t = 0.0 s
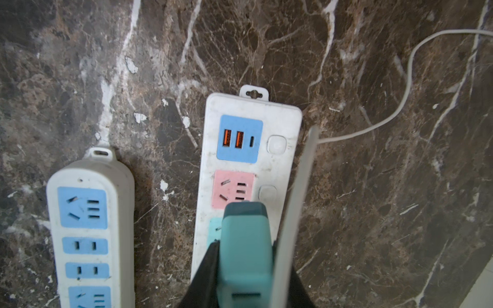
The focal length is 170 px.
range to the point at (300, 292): 6 centimetres
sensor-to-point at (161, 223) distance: 18 centimetres
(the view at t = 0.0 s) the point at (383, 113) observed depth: 18 centimetres
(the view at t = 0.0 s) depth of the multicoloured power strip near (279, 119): 14 centimetres
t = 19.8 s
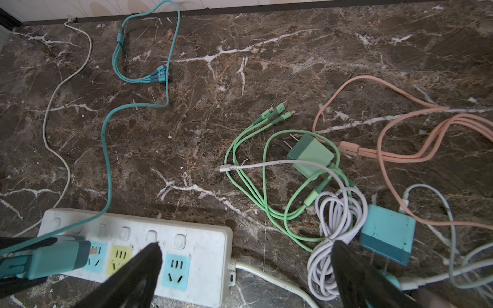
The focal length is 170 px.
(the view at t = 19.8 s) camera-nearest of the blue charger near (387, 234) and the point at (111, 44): the blue charger near (387, 234)
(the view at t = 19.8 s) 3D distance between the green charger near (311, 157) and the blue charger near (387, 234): 10 centimetres
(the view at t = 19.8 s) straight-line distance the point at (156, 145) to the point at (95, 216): 13 centimetres
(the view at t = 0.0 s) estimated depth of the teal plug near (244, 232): 9 centimetres
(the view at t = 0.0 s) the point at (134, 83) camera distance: 15 centimetres
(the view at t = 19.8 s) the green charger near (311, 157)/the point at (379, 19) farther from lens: the point at (379, 19)
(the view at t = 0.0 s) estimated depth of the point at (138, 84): 15 centimetres
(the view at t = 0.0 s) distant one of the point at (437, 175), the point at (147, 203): the point at (437, 175)
